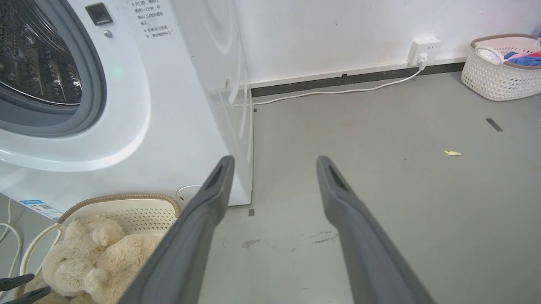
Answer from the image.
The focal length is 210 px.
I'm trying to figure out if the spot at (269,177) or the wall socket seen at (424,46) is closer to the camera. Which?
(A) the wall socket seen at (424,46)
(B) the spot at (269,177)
(B) the spot at (269,177)

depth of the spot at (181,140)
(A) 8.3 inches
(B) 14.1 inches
(B) 14.1 inches

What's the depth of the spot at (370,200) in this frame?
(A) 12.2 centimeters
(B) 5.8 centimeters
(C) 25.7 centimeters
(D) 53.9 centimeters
(D) 53.9 centimeters

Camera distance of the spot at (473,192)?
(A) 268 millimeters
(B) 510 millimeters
(B) 510 millimeters

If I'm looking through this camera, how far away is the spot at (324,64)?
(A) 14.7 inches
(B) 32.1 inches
(B) 32.1 inches

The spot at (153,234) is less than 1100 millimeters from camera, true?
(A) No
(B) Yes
(B) Yes

